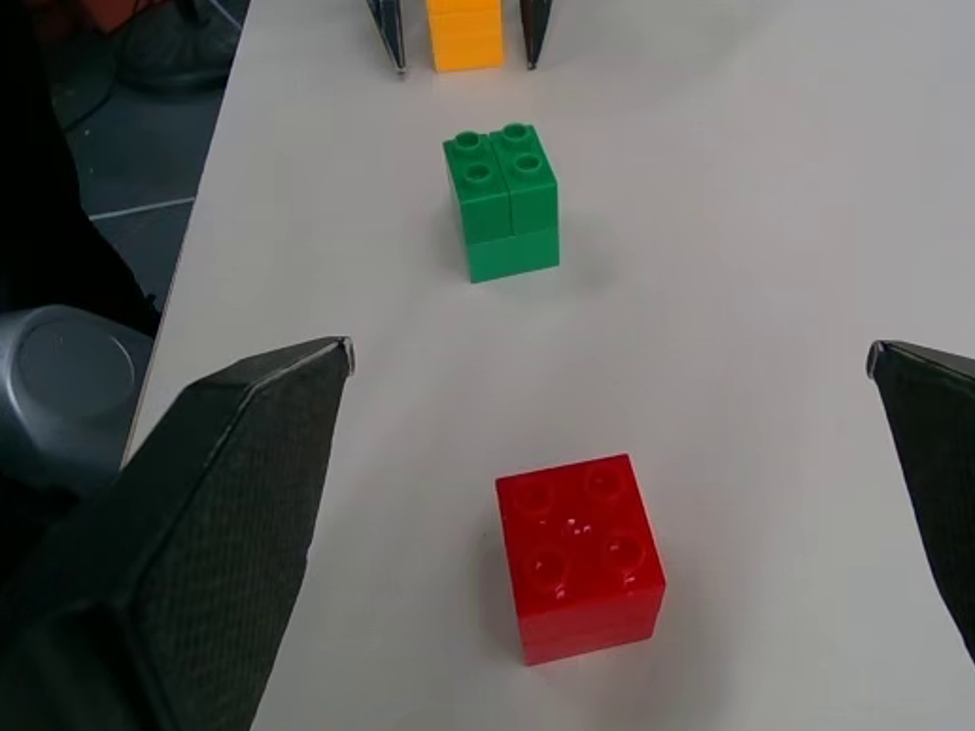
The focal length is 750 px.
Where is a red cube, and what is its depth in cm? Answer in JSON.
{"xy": [586, 573], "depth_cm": 15.0}
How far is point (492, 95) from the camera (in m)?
0.319
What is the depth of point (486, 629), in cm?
17.6
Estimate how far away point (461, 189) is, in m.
0.224
